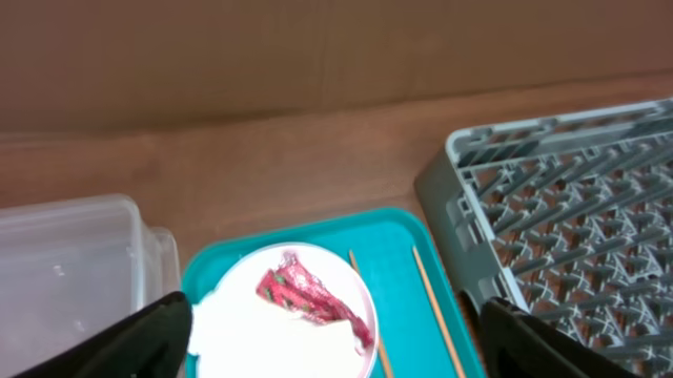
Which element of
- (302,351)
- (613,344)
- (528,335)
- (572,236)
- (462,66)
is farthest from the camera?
(462,66)

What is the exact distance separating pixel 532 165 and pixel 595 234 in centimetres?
12.4

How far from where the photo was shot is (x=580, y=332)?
0.41 m

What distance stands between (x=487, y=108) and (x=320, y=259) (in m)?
0.39

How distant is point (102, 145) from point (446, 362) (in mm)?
528

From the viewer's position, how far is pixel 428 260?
43.2cm

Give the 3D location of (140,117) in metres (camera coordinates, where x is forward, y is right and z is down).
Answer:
(0.474, -0.276, -0.101)

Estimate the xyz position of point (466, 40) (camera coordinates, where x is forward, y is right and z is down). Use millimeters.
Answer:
(469, 177, -206)

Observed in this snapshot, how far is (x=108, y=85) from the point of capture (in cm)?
41.4

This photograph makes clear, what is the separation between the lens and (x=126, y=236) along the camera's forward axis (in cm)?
39.6

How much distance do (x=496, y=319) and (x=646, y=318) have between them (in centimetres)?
48.9

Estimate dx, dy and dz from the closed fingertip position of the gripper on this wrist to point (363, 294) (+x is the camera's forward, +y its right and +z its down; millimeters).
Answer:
(297, 30, 87)

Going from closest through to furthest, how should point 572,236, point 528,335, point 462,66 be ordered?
point 528,335, point 572,236, point 462,66

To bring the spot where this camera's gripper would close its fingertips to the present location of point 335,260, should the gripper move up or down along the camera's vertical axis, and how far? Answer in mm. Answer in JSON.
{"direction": "down", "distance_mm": 51}

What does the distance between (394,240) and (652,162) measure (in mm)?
437

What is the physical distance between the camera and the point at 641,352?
399 mm

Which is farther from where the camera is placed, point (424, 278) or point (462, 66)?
point (462, 66)

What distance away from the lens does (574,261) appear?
0.44 metres

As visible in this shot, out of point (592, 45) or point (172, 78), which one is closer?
point (172, 78)

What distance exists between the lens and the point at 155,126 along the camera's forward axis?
0.49m

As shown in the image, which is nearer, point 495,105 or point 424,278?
point 424,278

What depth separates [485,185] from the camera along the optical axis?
1.570ft

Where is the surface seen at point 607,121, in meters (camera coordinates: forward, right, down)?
(0.481, 0.383, -0.097)

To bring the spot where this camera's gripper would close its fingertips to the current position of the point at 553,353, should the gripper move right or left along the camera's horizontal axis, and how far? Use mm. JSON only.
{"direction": "right", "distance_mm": 42}

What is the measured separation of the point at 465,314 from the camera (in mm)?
408

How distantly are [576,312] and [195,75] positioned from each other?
0.56m

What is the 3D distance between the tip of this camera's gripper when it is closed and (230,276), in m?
0.32
